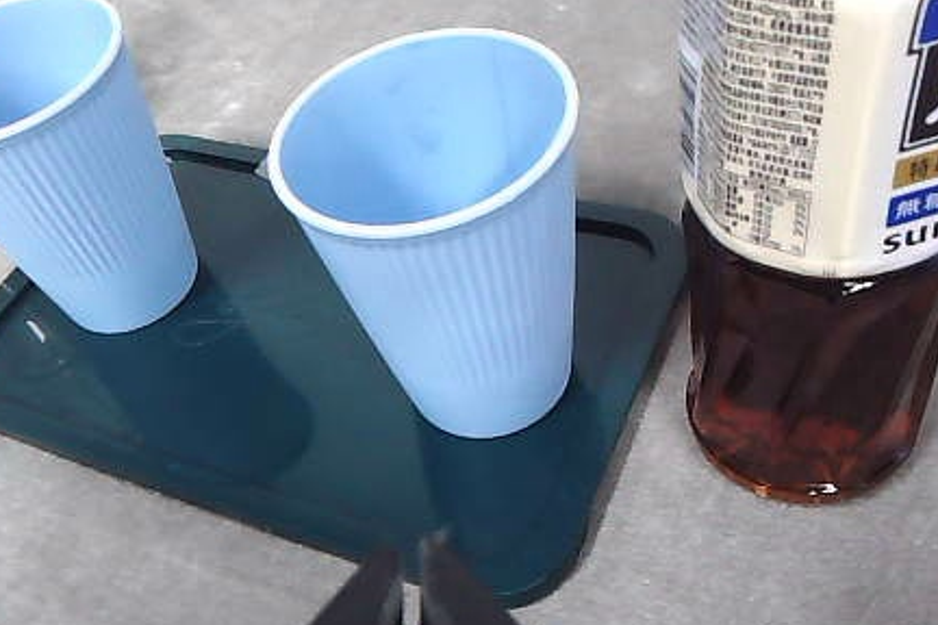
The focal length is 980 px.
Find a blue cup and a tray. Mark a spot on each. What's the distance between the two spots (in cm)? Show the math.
Blue cup: pixel (420, 163), depth: about 30.1 cm
Tray: pixel (250, 406), depth: about 34.8 cm
Gap across the image: about 9.8 cm
Depth gap = 34.8 - 30.1 = 4.7 cm
Straight-line distance = sqrt(gap across the image^2 + depth gap^2) = sqrt(9.8^2 + 4.7^2) = 10.9 cm
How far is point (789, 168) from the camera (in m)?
0.19
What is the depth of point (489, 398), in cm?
29.7
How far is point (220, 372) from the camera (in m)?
0.36
